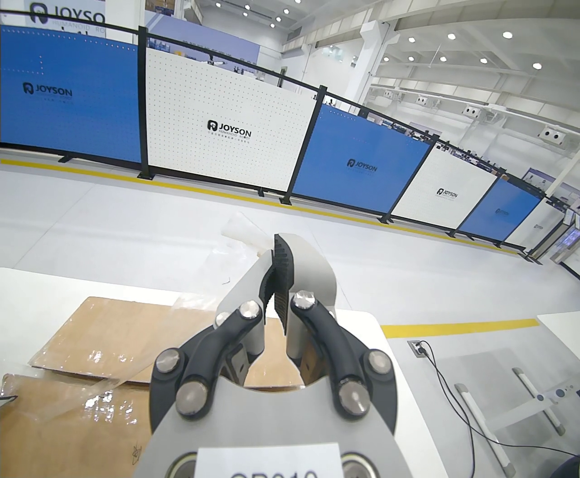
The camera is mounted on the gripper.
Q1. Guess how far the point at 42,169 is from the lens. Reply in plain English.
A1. The camera sees the point at 42,169 at a depth of 172 cm.

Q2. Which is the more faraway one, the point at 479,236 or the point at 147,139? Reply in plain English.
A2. Of the two, the point at 479,236 and the point at 147,139, the farther is the point at 479,236.

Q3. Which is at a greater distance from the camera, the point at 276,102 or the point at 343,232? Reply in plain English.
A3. In this photo, of the point at 276,102 and the point at 343,232, the more distant one is the point at 343,232.

